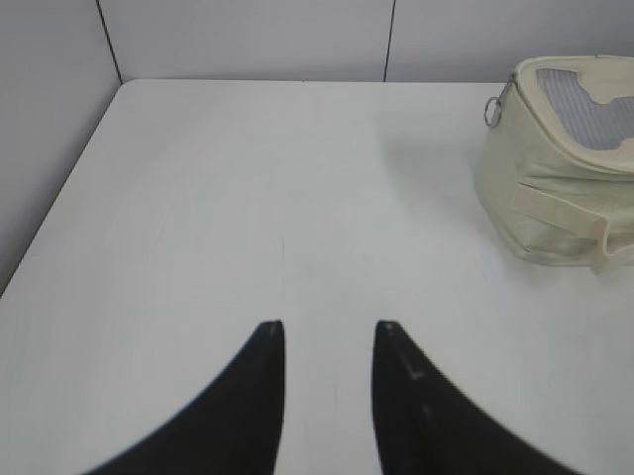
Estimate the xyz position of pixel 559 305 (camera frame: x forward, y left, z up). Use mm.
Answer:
(437, -214, -73)

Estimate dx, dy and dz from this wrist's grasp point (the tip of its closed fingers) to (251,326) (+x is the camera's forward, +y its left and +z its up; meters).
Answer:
(0.295, 0.061, -0.055)

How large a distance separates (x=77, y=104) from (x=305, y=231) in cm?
33.1

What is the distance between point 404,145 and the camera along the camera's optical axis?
23.58 inches

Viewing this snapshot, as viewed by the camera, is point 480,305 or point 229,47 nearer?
point 480,305

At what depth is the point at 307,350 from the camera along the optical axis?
399 millimetres

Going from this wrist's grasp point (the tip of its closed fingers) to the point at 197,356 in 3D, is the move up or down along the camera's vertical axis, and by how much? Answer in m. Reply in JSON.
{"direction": "down", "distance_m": 0.075}

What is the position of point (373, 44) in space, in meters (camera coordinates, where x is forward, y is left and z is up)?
(0.689, -0.076, 0.254)

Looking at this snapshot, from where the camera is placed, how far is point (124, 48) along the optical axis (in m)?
0.674

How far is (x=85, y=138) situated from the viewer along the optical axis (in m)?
0.614

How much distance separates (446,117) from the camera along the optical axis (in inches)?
25.37

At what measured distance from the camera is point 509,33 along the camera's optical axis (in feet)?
2.267

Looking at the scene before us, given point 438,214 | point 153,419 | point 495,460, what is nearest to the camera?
point 495,460

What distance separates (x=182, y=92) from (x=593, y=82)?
49.8 centimetres

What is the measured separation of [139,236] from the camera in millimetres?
484

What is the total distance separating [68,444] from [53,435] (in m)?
0.014

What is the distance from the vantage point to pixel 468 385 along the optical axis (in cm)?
38.2

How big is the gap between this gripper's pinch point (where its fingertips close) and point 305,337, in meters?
0.295

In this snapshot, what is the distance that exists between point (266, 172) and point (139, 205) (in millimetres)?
142

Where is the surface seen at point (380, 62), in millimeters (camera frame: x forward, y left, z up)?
(710, -89, 234)

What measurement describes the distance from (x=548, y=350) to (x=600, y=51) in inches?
20.71

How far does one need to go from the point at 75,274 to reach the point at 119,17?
1.231 ft

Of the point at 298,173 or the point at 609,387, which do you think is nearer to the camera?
the point at 609,387

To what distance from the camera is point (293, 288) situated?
1.454ft

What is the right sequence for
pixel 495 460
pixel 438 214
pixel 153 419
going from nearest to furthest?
pixel 495 460 < pixel 153 419 < pixel 438 214

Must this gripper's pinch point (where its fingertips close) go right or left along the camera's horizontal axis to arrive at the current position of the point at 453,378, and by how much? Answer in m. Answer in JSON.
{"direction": "right", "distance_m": 0.103}

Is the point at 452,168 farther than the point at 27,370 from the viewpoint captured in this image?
Yes
